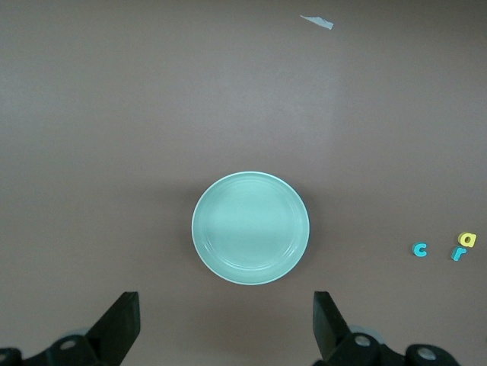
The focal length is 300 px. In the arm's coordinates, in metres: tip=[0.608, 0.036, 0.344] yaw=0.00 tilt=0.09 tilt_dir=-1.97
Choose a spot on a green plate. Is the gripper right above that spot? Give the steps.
Green plate: pixel (251, 225)
Going straight down, the gripper lands at: (247, 187)
Error right in the image: about 0.007 m
Error up in the image: about -0.066 m
Image right, in the arm's axes = (cos(yaw), sin(yaw)) = (cos(0.00), sin(0.00)) = (1.000, 0.000)
Image up, in the arm's axes = (-sin(yaw), cos(yaw)) = (0.000, 1.000)
Move = error right * image right + error up * image up = 0.007 * (1.000, 0.000) + (-0.066) * (0.000, 1.000) = (0.007, -0.066) m
New position = tip + move = (0.608, 0.036) + (0.007, -0.066) = (0.615, -0.030) m
Distance to move = sqrt(0.007^2 + (-0.066)^2) = 0.066 m
Lined up (within 0.02 m)? 0.066 >= 0.02, so no
